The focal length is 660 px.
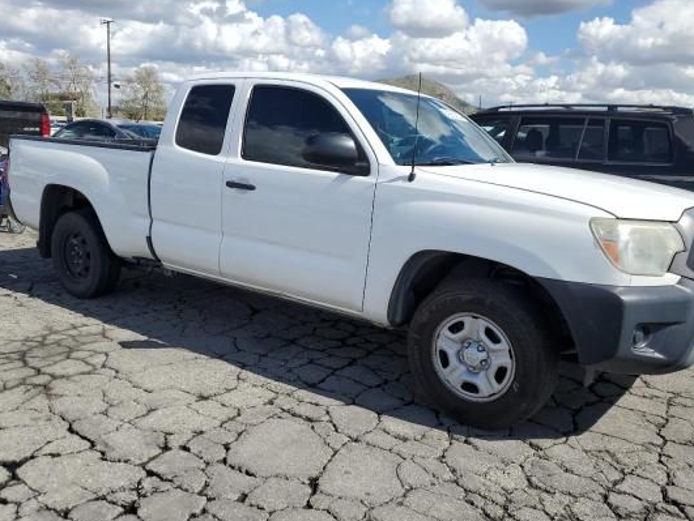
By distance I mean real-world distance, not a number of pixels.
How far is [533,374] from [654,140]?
4.36m

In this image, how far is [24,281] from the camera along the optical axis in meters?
6.58

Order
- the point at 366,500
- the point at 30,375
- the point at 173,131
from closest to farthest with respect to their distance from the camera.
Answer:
the point at 366,500 → the point at 30,375 → the point at 173,131

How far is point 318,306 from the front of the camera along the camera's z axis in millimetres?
4222

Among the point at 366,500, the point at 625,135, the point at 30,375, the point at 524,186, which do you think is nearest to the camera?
the point at 366,500

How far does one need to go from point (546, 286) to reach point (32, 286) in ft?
16.6

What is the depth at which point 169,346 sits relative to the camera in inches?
188

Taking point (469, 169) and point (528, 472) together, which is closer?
point (528, 472)

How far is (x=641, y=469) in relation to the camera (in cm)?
328

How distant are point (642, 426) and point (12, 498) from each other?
3244 mm

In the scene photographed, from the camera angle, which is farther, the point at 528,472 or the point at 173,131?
the point at 173,131

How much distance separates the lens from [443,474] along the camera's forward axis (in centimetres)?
316

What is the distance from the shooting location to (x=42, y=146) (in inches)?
235

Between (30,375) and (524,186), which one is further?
(30,375)

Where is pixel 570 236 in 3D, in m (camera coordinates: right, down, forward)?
(1.08, -0.11, 3.21)

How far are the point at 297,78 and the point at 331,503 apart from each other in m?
2.76

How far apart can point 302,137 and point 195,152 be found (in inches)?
37.1

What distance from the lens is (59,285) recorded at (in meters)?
6.45

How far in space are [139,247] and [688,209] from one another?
3.85 metres

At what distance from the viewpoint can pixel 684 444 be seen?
3561mm

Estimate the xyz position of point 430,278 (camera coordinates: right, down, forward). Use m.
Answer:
(0.50, 0.11, 3.94)

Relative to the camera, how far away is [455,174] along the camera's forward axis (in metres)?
3.74

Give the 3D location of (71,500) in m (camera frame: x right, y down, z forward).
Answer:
(-1.17, 1.02, 2.84)
